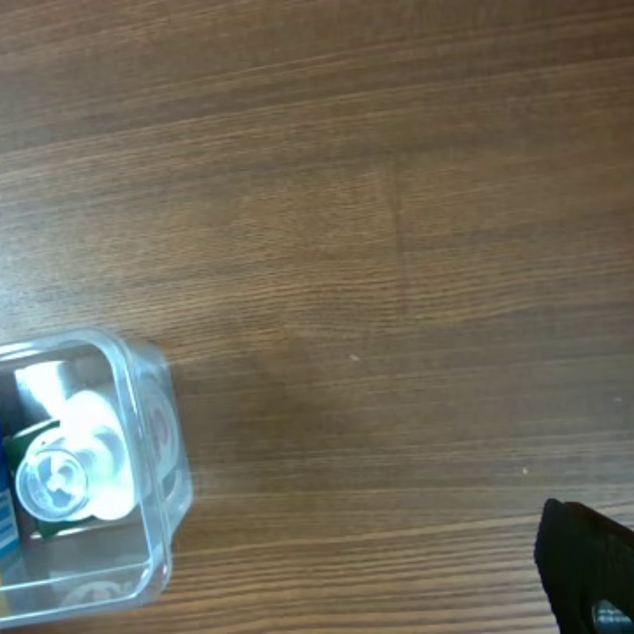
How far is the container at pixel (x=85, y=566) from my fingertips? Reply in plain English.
The container sits 32.4cm from the gripper's fingertips.

